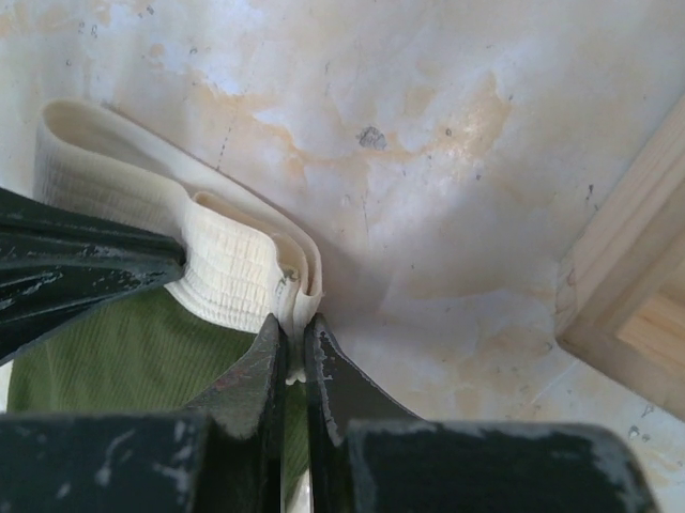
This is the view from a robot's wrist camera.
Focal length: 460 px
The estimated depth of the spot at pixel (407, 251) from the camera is 13.4 cm.
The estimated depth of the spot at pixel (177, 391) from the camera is 17.1 cm.
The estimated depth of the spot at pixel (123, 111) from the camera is 16.5 cm.
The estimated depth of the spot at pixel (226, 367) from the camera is 16.2 cm.
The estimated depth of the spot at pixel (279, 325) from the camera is 12.9 cm.
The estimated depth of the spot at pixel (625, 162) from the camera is 10.8 cm.
